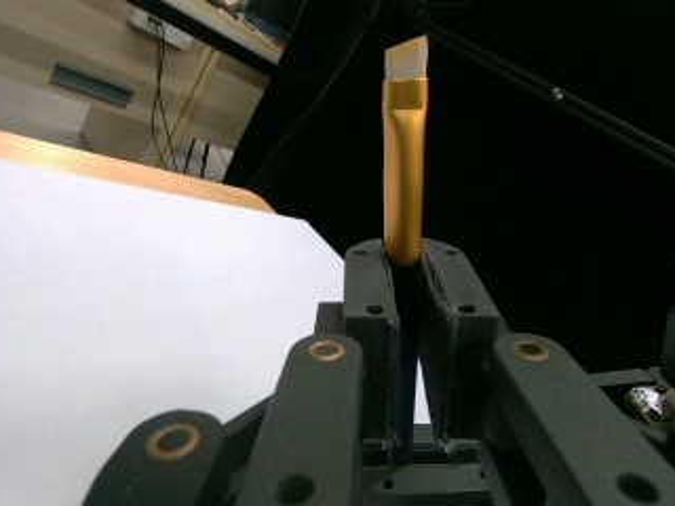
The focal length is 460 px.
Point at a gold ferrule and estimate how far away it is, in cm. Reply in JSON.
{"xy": [406, 93], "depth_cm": 9.0}
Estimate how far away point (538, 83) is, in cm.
107.1
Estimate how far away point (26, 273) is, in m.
0.259
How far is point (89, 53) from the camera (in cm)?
124.8
